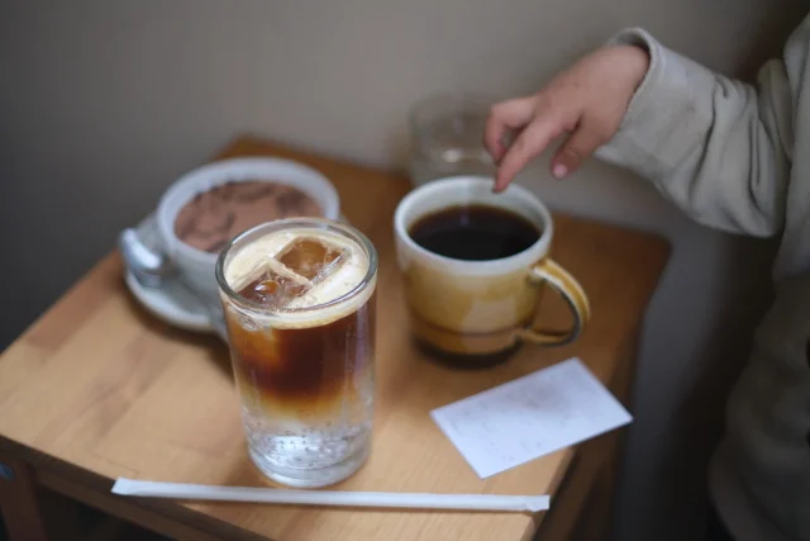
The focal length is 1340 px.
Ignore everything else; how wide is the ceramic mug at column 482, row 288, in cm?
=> 9.3 centimeters
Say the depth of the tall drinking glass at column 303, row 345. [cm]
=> 60.3 centimeters
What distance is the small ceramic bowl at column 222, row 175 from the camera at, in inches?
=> 31.8 inches
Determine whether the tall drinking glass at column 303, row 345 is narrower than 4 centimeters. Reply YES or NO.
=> NO
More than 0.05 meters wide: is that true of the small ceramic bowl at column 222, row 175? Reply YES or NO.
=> YES
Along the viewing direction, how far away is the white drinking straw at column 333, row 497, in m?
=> 0.639 meters
